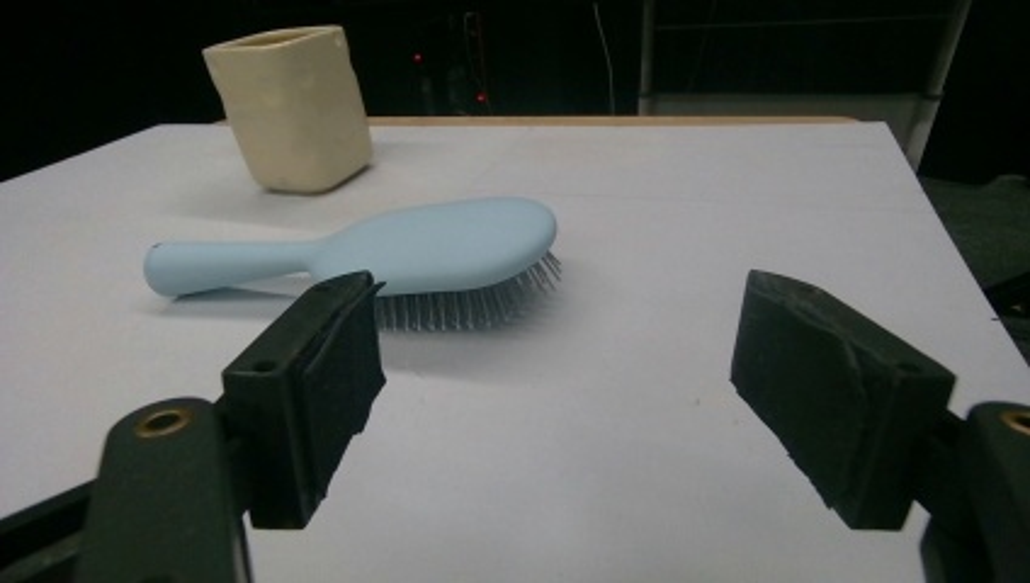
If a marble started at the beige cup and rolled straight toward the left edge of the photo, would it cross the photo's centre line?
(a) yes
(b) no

b

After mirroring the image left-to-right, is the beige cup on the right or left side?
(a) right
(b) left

a

